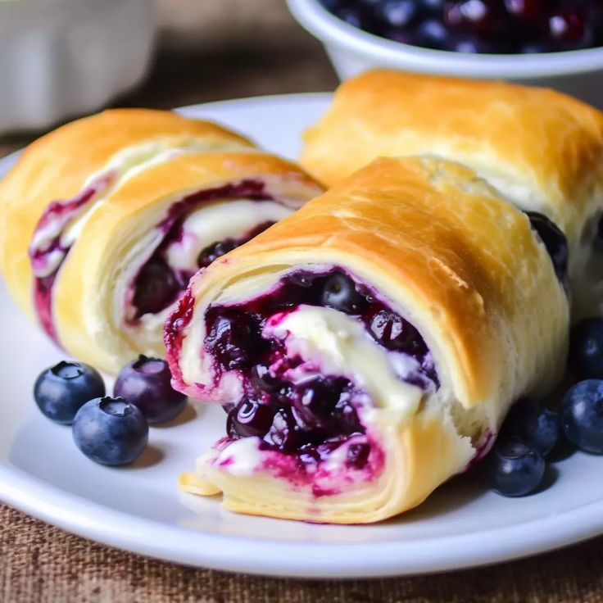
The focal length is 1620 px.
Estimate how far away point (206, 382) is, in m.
0.32
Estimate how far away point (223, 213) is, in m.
0.36
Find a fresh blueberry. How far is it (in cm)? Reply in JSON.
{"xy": [110, 431], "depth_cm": 31.9}
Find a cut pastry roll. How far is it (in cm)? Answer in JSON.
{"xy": [368, 345], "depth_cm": 30.6}
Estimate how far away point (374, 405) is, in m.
0.30
